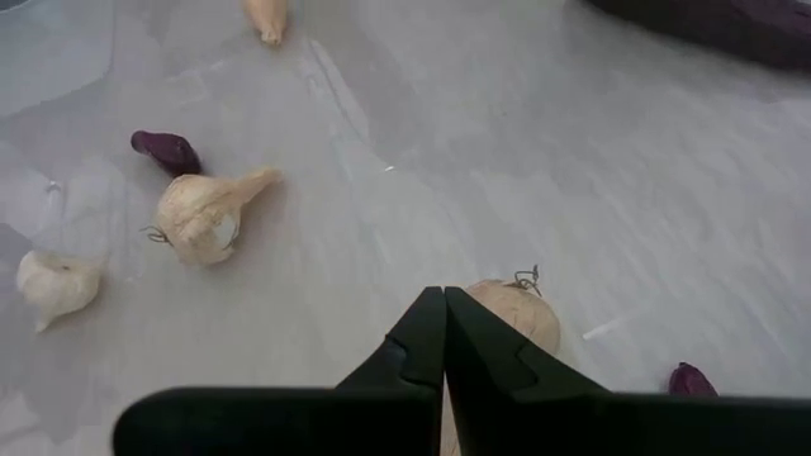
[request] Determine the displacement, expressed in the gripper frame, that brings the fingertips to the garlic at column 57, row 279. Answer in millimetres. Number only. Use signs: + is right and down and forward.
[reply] (-183, 38, 82)
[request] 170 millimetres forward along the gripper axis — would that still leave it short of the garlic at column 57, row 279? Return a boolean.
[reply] false
